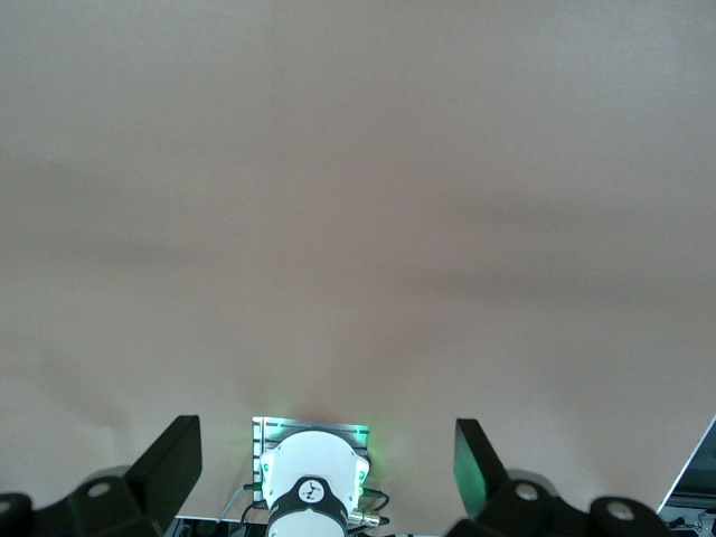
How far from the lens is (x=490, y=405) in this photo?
0.707 meters

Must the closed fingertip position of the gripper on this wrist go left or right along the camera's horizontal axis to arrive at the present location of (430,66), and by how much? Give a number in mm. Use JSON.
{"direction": "right", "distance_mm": 91}

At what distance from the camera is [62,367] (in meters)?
0.679

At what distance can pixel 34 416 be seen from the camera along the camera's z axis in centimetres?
72.0

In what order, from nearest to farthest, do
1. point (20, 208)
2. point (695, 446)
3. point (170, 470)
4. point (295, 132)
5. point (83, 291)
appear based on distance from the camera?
1. point (170, 470)
2. point (295, 132)
3. point (20, 208)
4. point (83, 291)
5. point (695, 446)

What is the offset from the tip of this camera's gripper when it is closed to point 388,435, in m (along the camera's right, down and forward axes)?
(0.058, 0.221, 0.570)

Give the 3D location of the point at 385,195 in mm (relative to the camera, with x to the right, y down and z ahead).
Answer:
(32, -98, 565)

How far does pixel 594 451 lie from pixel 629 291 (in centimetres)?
31.2

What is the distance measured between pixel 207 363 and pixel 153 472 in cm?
59.5

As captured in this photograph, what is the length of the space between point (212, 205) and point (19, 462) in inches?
24.53

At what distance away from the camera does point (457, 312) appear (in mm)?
636

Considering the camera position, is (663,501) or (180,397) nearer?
(180,397)

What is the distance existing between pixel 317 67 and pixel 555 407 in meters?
0.628

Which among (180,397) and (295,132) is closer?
(295,132)

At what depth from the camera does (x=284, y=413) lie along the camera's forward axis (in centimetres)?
71.5

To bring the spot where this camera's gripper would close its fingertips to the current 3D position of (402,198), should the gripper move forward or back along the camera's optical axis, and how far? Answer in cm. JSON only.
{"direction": "forward", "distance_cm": 40.2}

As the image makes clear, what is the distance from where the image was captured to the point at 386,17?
1.577 feet

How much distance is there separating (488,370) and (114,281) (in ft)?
1.885

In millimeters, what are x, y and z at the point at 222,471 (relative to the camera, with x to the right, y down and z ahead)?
(-249, 361, 770)

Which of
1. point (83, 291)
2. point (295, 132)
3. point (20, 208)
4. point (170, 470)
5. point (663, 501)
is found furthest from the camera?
point (663, 501)

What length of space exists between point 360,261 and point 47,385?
55.2 cm

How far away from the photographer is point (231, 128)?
20.87 inches

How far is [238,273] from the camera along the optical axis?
2.006 ft

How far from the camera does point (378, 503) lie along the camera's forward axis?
2.596 ft

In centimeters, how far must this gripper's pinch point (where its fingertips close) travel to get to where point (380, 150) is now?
43.3

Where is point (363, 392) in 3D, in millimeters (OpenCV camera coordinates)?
(3, 196, 696)

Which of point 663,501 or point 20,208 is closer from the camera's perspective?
point 20,208
